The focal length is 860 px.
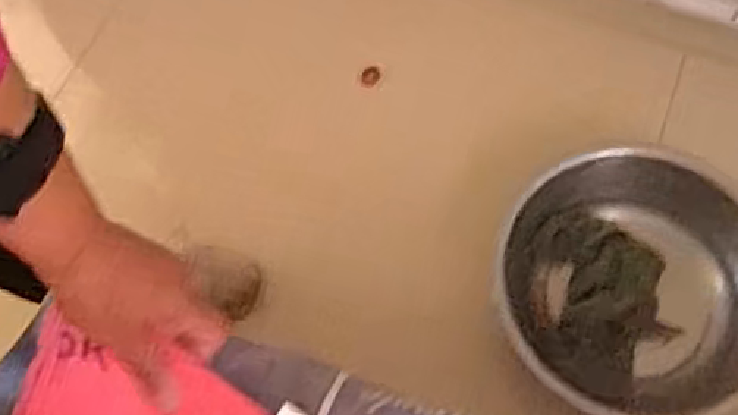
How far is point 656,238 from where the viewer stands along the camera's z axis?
1.025 metres

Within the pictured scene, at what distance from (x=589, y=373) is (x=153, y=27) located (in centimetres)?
85.9

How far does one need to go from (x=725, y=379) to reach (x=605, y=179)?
0.897ft

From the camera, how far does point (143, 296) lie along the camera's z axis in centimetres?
49.5

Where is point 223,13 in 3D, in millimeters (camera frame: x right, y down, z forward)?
(-229, -307, 1361)

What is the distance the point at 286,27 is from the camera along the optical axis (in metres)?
1.340

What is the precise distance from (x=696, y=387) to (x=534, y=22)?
0.547 metres

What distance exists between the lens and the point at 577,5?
117.8 cm

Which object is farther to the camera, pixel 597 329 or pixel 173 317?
pixel 597 329

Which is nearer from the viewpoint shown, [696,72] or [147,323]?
[147,323]

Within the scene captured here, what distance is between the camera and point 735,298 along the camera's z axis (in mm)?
959

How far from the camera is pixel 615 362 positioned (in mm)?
995

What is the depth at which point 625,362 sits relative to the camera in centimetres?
99.1

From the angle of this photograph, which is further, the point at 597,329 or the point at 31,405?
the point at 597,329

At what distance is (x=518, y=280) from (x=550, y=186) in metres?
0.127

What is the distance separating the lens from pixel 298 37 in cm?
133.5

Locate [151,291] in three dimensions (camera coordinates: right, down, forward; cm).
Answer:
(-12.2, 4.7, 49.9)

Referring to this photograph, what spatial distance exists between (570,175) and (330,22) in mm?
463

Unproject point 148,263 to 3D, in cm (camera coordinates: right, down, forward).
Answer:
(-12.5, 3.1, 50.3)

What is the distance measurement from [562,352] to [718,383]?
175mm

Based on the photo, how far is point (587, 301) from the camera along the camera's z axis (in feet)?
3.360

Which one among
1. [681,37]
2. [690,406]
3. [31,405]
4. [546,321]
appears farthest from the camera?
[681,37]

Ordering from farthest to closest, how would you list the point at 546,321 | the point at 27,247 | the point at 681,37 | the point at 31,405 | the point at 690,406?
the point at 681,37 → the point at 546,321 → the point at 690,406 → the point at 31,405 → the point at 27,247
